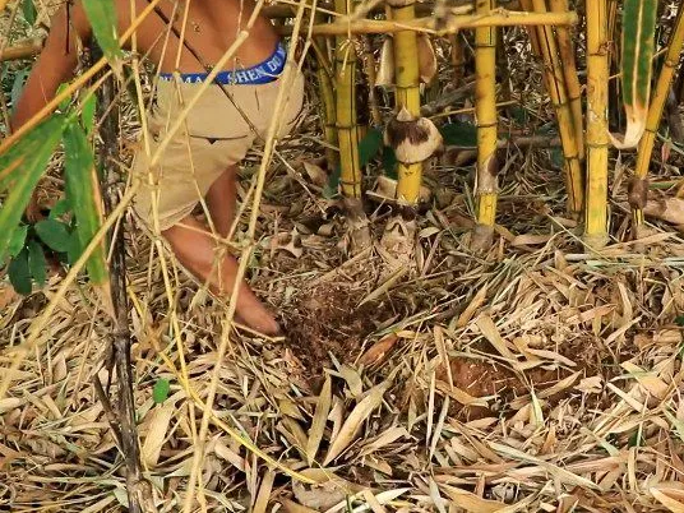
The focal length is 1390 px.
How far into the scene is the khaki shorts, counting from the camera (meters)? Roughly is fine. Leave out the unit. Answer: 3.2
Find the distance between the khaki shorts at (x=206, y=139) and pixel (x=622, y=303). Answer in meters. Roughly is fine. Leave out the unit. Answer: 1.0
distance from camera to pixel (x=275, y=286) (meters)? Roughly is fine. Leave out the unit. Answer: 3.6
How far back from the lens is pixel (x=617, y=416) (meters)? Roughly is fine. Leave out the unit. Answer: 3.1
